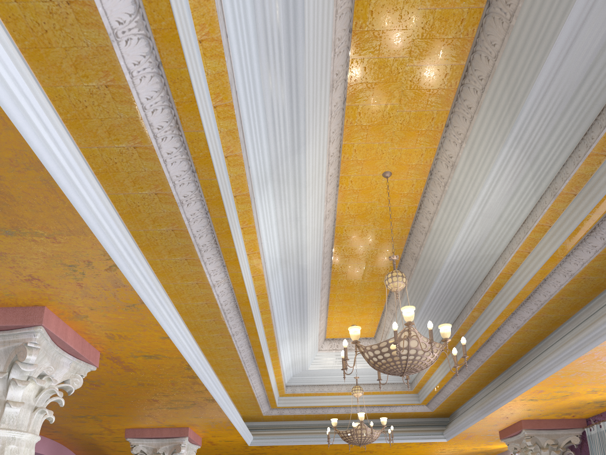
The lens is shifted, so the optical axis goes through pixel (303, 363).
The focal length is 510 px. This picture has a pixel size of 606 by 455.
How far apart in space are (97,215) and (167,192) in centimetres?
73

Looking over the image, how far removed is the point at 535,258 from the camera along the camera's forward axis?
4.79 m

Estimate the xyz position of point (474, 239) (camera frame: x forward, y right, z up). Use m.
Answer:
(5.26, 1.78, 1.29)

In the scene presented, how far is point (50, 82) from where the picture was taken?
257 cm

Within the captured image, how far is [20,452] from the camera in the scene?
389 centimetres

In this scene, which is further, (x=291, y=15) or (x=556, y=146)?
(x=556, y=146)

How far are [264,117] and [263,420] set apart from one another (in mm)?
7600

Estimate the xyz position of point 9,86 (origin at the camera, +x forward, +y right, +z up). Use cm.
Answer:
(200, -116, 109)

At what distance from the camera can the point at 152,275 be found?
3.66 metres

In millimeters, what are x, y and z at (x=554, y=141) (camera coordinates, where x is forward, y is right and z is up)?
(3848, 1912, 1688)

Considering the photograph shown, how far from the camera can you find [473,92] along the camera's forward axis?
393cm

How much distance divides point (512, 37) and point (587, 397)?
5088 mm

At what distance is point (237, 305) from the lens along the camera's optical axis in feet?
17.7

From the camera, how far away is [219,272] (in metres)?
4.64

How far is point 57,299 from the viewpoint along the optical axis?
369 centimetres

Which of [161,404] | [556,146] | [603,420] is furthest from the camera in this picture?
[603,420]

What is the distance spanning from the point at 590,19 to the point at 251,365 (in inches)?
209

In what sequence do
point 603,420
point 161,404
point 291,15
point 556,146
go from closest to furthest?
point 291,15, point 556,146, point 161,404, point 603,420

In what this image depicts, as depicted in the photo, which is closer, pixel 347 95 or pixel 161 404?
pixel 347 95

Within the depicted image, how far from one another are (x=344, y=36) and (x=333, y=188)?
5.39 ft

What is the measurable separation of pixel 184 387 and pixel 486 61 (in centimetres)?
437

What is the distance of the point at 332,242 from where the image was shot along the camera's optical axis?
6.16 meters

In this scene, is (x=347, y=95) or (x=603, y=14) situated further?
(x=347, y=95)
